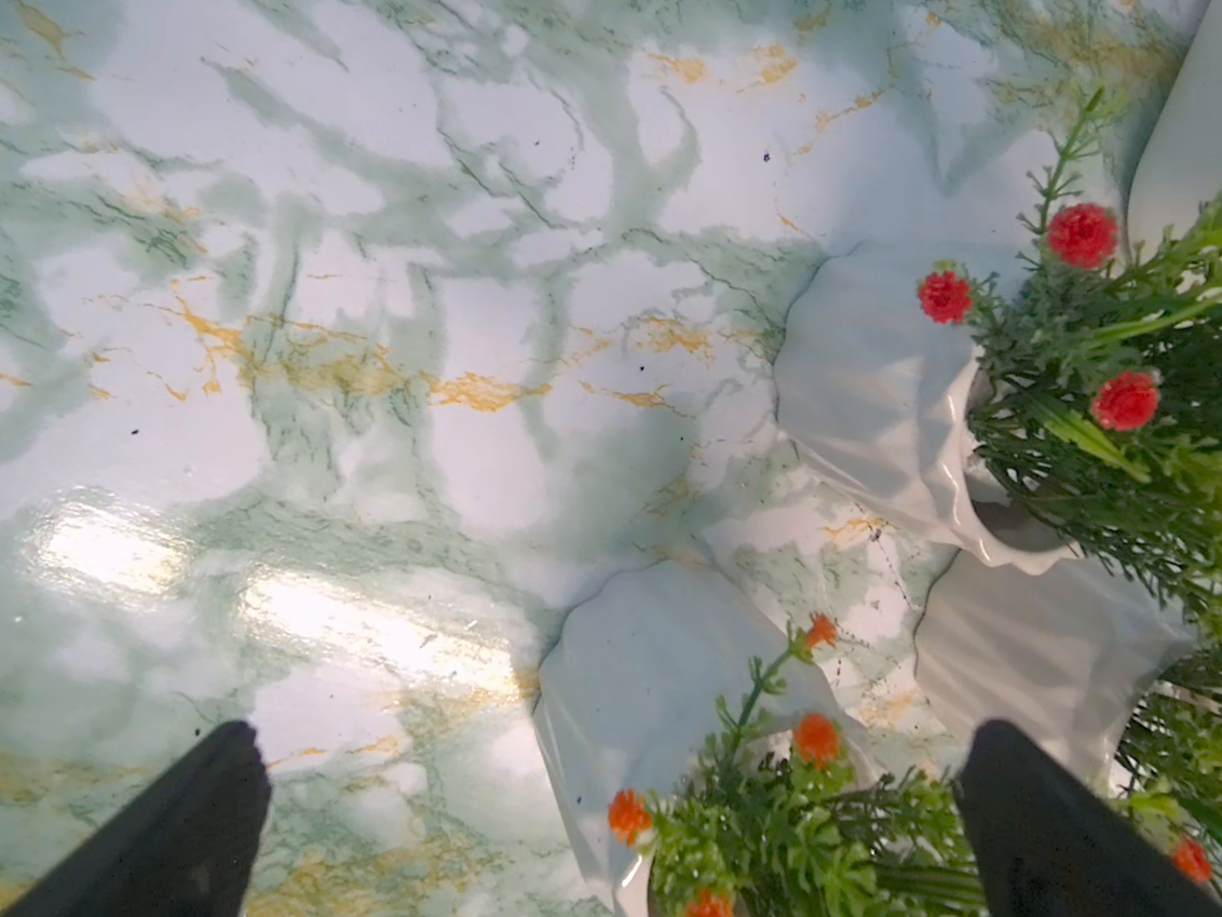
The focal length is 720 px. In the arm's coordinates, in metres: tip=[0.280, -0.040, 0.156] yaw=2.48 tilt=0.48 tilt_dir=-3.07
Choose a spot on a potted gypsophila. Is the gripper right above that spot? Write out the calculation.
Potted gypsophila: pixel (814, 872)
Going straight down, the gripper lands at: (429, 452)
Offset right in the picture ~ 0.048 m
Offset up in the picture ~ -0.046 m
Picture right, in the arm's axes = (cos(yaw), sin(yaw)) = (cos(2.48), sin(2.48)) = (-0.789, 0.614)
Picture up, in the arm's axes = (-sin(yaw), cos(yaw)) = (-0.614, -0.789)
Move = offset right * picture right + offset up * picture up = 0.048 * (-0.789, 0.614) + (-0.046) * (-0.614, -0.789) = (-0.010, 0.066) m
New position = tip + move = (0.280, -0.040) + (-0.010, 0.066) = (0.270, 0.026) m
Length of the move = sqrt((-0.010)**2 + 0.066**2) = 0.067 m
Lined up (within 0.02 m)? 0.067 >= 0.02, so no
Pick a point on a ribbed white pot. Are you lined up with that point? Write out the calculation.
Ribbed white pot: pixel (871, 368)
Going straight down, the gripper lands at: (429, 452)
Offset right in the picture ~ 0.122 m
Offset up in the picture ~ 0.027 m
Picture right, in the arm's axes = (cos(yaw), sin(yaw)) = (cos(2.48), sin(2.48)) = (-0.789, 0.614)
Picture up, in the arm's axes = (-sin(yaw), cos(yaw)) = (-0.614, -0.789)
Move = offset right * picture right + offset up * picture up = 0.122 * (-0.789, 0.614) + 0.027 * (-0.614, -0.789) = (-0.113, 0.054) m
New position = tip + move = (0.280, -0.040) + (-0.113, 0.054) = (0.167, 0.014) m
Length of the move = sqrt((-0.113)**2 + 0.054**2) = 0.125 m
Lined up (within 0.02 m)? 0.125 >= 0.02, so no
